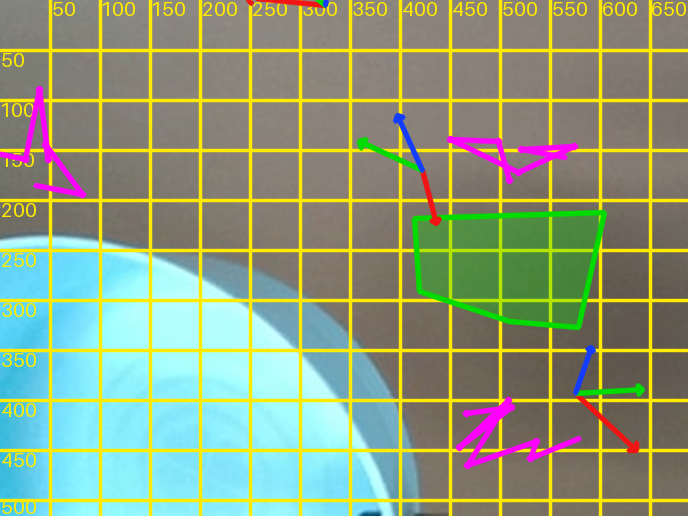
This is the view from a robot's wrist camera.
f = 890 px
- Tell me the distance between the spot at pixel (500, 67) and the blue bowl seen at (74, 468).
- 21.4 cm
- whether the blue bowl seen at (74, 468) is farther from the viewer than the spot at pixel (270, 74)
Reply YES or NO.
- NO
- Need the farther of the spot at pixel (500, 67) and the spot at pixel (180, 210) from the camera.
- the spot at pixel (180, 210)
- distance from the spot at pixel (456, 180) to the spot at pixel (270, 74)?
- 8.6 cm
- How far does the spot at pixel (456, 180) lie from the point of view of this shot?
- 35.8 cm
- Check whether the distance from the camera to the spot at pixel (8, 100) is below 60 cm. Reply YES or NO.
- YES
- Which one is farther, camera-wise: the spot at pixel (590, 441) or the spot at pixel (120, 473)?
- the spot at pixel (590, 441)
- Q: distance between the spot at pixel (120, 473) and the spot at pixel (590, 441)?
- 23.5 cm
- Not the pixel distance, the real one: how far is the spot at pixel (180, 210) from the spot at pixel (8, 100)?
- 8.6 cm
